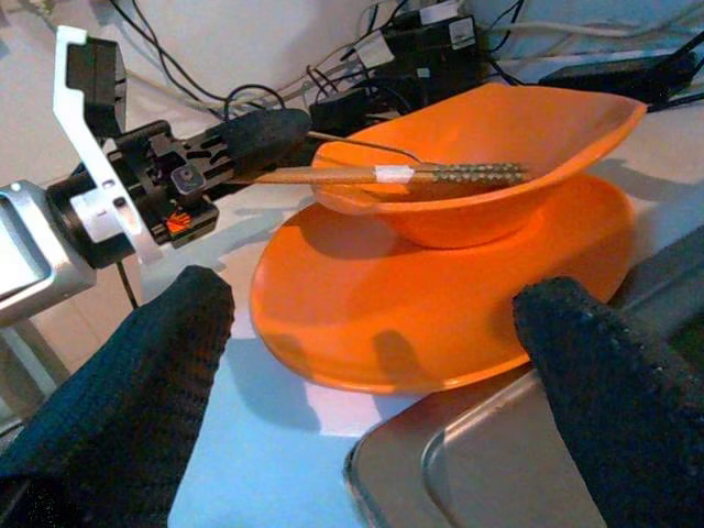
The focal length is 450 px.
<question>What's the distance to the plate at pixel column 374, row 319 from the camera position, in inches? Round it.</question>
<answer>Close to 9 inches.</answer>
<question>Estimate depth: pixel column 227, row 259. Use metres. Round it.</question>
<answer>I'd say 0.37 metres.</answer>
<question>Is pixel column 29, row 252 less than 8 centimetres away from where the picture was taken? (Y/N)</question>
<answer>N</answer>
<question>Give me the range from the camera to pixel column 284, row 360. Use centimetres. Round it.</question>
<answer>It's 21 centimetres away.</answer>
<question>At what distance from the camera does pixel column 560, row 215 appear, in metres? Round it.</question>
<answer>Looks like 0.27 metres.</answer>
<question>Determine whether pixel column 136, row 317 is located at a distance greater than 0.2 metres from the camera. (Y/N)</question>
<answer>N</answer>
